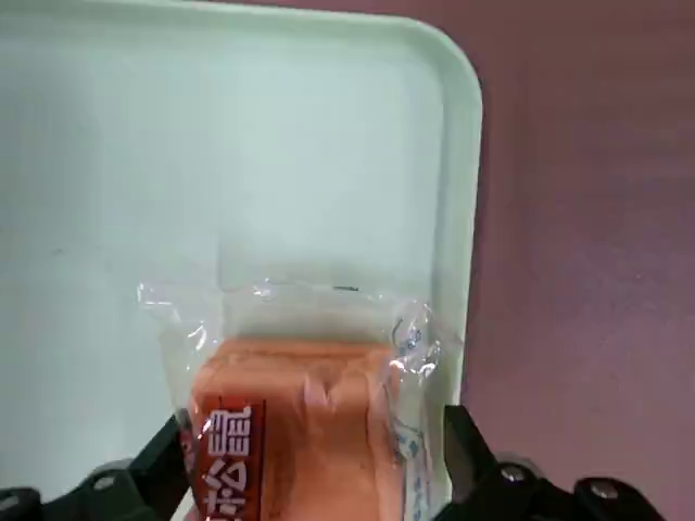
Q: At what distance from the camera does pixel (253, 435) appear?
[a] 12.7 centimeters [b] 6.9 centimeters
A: a
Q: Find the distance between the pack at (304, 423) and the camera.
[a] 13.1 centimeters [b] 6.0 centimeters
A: a
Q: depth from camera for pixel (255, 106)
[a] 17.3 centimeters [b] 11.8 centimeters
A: a
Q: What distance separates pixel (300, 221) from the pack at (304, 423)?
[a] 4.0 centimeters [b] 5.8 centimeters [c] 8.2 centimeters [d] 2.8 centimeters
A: c
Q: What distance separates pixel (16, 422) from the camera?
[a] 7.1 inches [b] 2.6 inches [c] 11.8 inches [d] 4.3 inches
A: a
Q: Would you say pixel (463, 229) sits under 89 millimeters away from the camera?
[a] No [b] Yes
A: a
